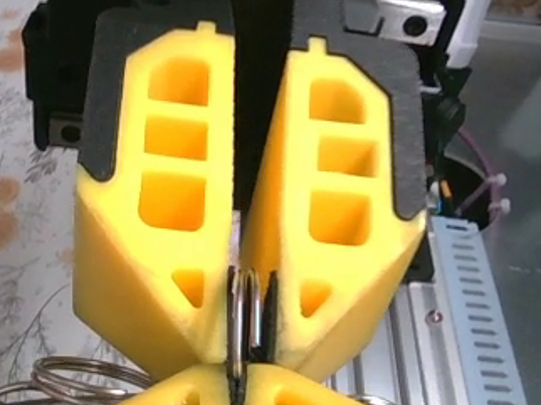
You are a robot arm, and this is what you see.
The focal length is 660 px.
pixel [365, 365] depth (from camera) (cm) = 45.4
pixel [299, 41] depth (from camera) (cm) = 12.6
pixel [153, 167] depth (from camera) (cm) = 10.6
